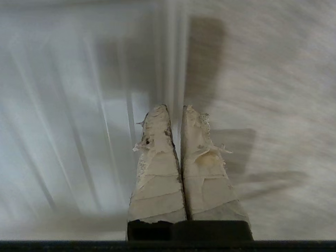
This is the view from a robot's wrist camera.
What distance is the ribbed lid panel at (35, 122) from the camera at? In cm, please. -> Around 12.6 cm.
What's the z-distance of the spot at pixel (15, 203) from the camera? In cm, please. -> Around 16.4 cm.
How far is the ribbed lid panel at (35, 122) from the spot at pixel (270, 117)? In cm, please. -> Around 14.4 cm.
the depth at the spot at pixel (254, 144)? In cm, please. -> Around 16.1 cm.
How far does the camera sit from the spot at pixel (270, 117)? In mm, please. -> Around 149 mm.
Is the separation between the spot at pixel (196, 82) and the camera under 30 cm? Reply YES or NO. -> YES.
